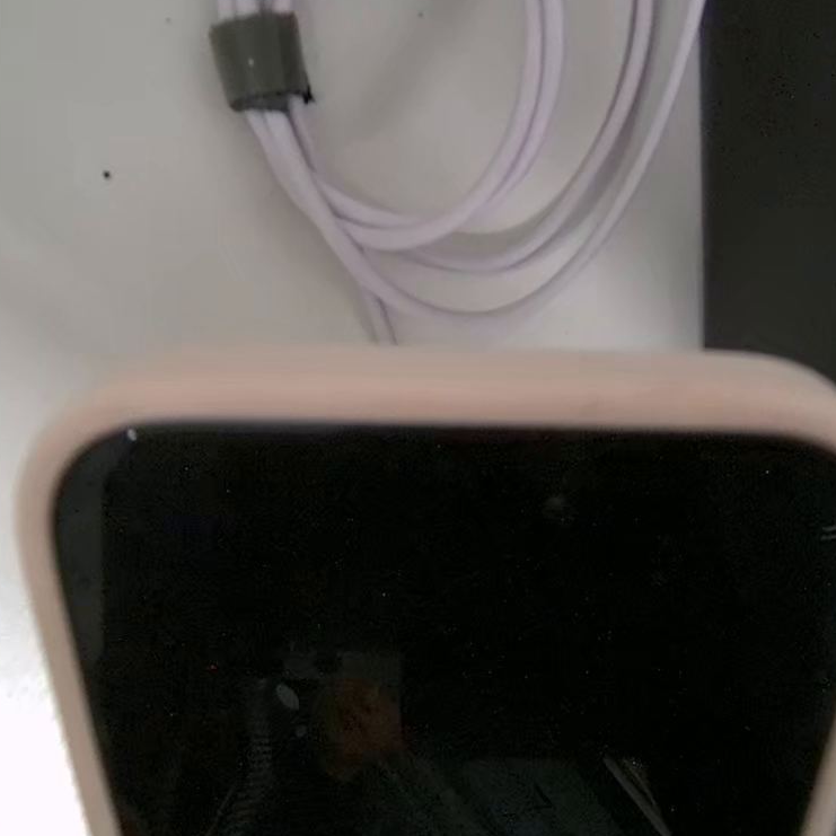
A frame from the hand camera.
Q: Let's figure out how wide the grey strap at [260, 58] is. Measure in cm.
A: Maybe 1.6 centimetres.
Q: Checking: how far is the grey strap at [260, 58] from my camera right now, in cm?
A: 13.9 centimetres or so.
